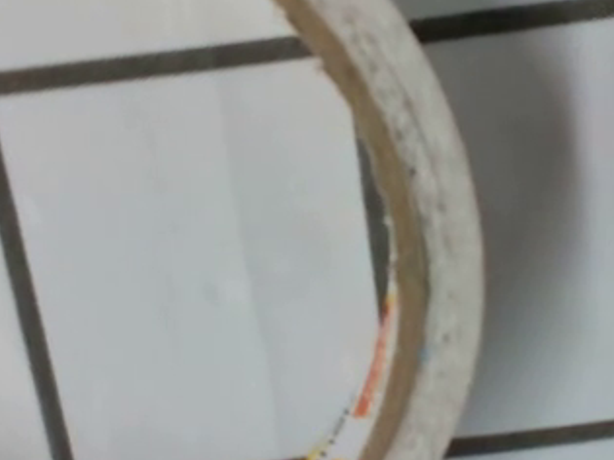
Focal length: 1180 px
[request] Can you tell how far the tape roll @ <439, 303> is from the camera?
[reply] Around 11.9 cm
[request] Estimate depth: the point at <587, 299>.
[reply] Around 13.0 cm
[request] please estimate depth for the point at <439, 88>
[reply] Around 11.4 cm
